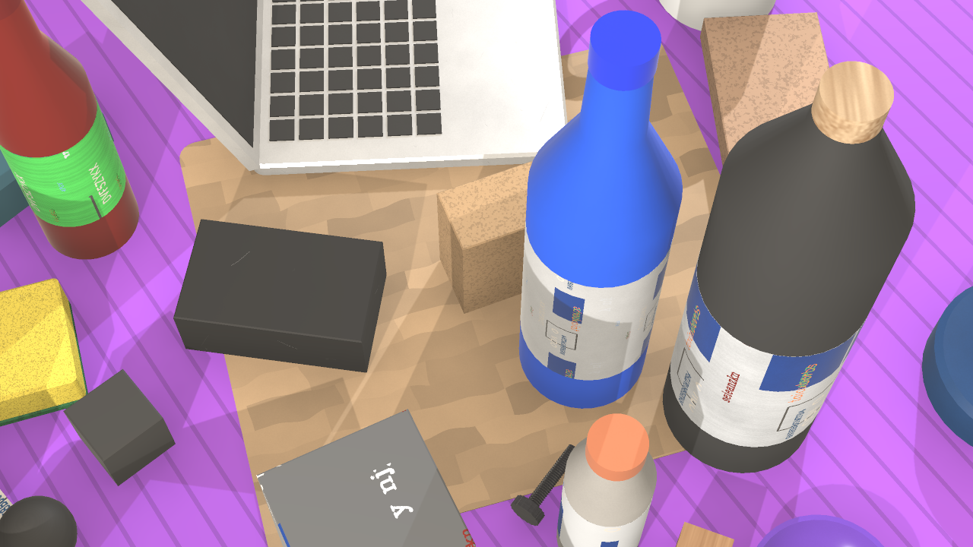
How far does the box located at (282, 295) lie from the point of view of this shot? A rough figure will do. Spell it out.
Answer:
thirty-three inches
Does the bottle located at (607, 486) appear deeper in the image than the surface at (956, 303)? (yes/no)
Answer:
no
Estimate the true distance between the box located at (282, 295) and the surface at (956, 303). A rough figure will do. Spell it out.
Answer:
sixteen inches
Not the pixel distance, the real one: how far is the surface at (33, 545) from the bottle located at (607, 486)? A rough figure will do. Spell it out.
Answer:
twelve inches
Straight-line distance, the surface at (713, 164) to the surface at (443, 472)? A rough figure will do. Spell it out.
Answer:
eleven inches
